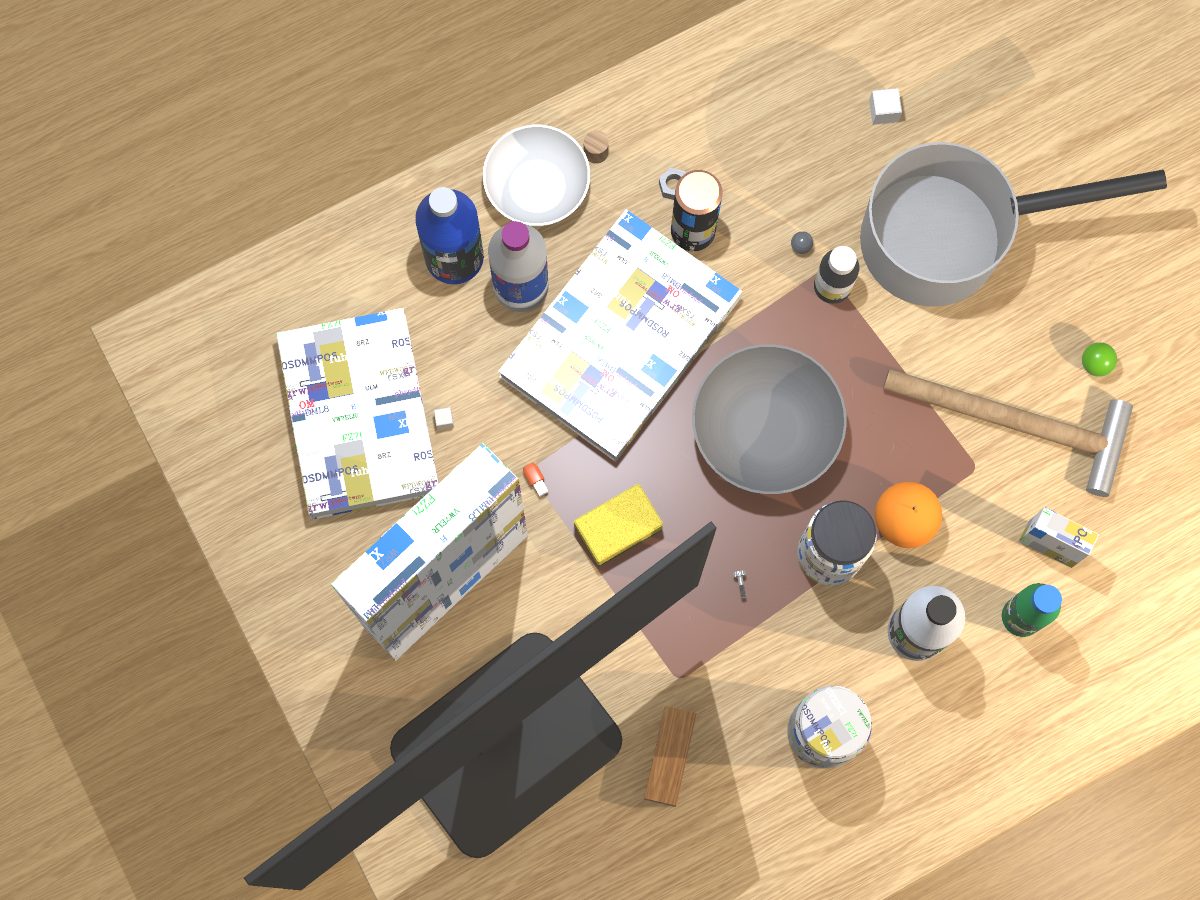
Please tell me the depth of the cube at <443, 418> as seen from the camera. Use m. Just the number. 2.26
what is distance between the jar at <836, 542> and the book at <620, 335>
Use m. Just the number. 0.36
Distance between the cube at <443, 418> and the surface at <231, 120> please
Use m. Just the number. 1.19
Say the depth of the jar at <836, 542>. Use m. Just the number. 2.11
